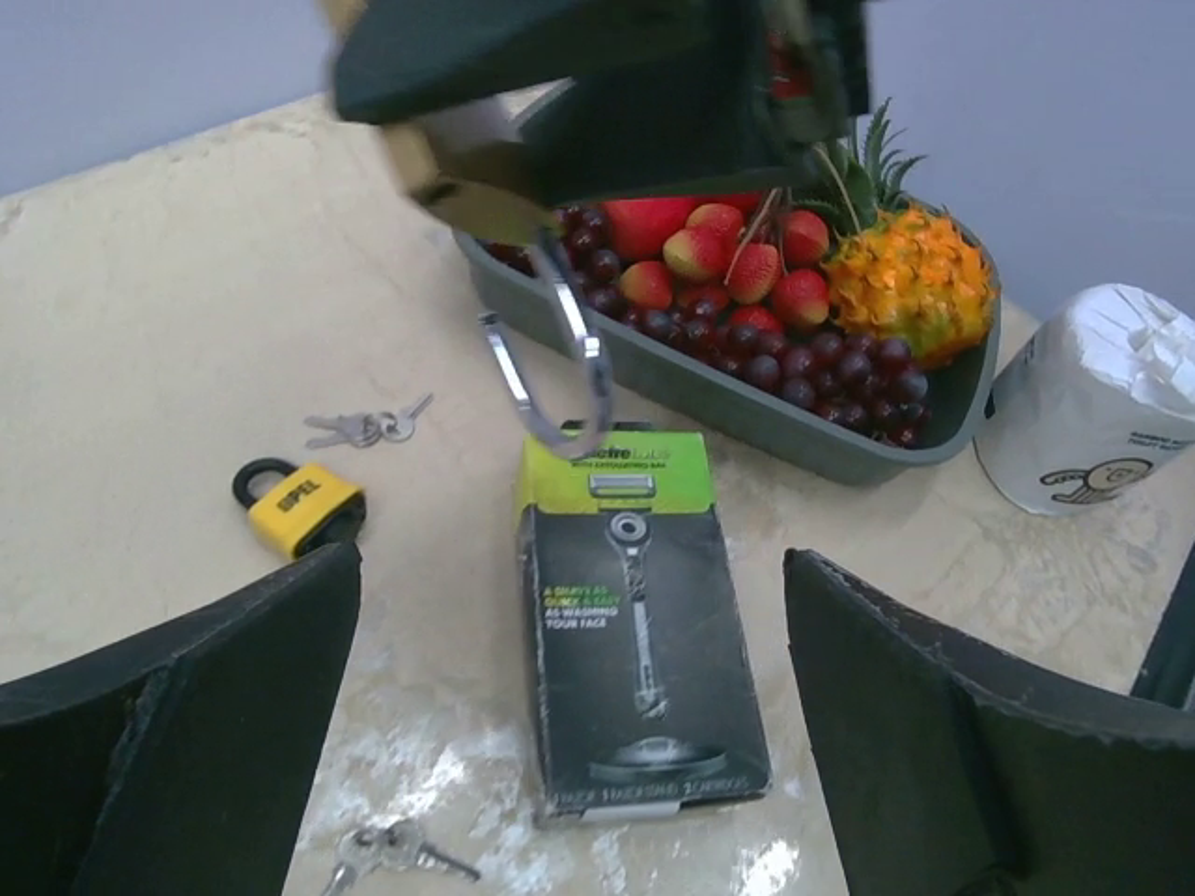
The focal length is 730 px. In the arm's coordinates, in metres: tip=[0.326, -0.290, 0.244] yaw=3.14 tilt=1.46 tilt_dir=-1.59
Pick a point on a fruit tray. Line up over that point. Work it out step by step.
Fruit tray: at (747, 420)
Where the gripper would land: (503, 793)
Offset right in the image ~ 0.128 m
Offset up in the image ~ 0.202 m
Image right, in the arm's axes = (cos(yaw), sin(yaw)) = (cos(3.14), sin(3.14)) = (-1.000, 0.002)
Image up, in the arm's axes = (-sin(yaw), cos(yaw)) = (-0.002, -1.000)
Move = offset right * image right + offset up * image up = 0.128 * (-1.000, 0.002) + 0.202 * (-0.002, -1.000) = (-0.128, -0.202) m
Target = tip + move = (0.326, -0.290) + (-0.128, -0.202) = (0.198, -0.492) m
Length of the move = sqrt((-0.128)**2 + (-0.202)**2) = 0.239 m
Lined up already (within 0.02 m)? 0.239 >= 0.02, so no
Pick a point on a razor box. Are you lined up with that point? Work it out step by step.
Razor box: at (635, 635)
Where the gripper would land: (503, 793)
Offset right in the image ~ 0.052 m
Offset up in the image ~ 0.058 m
Image right, in the arm's axes = (cos(yaw), sin(yaw)) = (cos(3.14), sin(3.14)) = (-1.000, 0.002)
Image up, in the arm's axes = (-sin(yaw), cos(yaw)) = (-0.002, -1.000)
Move = offset right * image right + offset up * image up = 0.052 * (-1.000, 0.002) + 0.058 * (-0.002, -1.000) = (-0.052, -0.058) m
Target = tip + move = (0.326, -0.290) + (-0.052, -0.058) = (0.274, -0.348) m
Length of the move = sqrt((-0.052)**2 + (-0.058)**2) = 0.078 m
Lined up (within 0.02 m)? 0.078 >= 0.02, so no
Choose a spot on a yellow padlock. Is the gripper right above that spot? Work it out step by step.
Yellow padlock: at (299, 504)
Where the gripper would land: (503, 793)
Offset right in the image ~ -0.110 m
Offset up in the image ~ 0.121 m
Image right, in the arm's axes = (cos(yaw), sin(yaw)) = (cos(3.14), sin(3.14)) = (-1.000, 0.002)
Image up, in the arm's axes = (-sin(yaw), cos(yaw)) = (-0.002, -1.000)
Move = offset right * image right + offset up * image up = -0.110 * (-1.000, 0.002) + 0.121 * (-0.002, -1.000) = (0.110, -0.121) m
Target = tip + move = (0.326, -0.290) + (0.110, -0.121) = (0.436, -0.411) m
Length of the move = sqrt(0.110**2 + (-0.121)**2) = 0.164 m
Lined up (within 0.02 m)? 0.164 >= 0.02, so no
